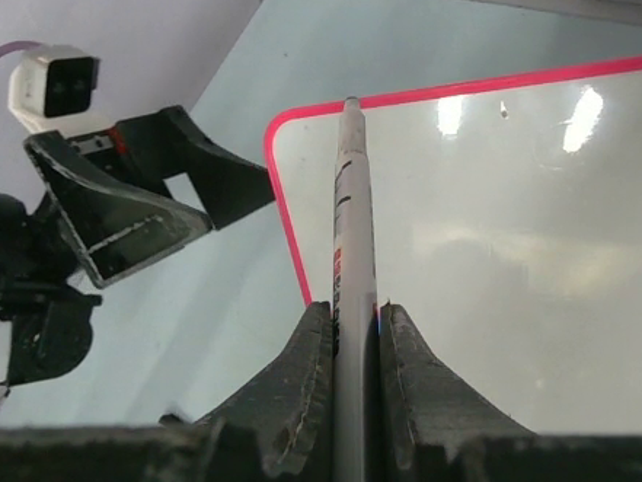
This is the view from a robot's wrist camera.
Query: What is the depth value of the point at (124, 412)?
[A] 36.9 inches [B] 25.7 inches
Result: B
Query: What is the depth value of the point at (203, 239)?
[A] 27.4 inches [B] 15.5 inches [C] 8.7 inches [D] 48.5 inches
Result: A
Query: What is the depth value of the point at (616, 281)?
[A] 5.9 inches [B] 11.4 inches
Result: B
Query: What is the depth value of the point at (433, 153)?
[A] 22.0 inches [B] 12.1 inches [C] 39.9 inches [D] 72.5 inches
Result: B
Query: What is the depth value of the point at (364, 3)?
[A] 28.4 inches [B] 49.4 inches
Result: A
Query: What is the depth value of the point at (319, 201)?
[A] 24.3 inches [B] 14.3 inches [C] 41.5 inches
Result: B
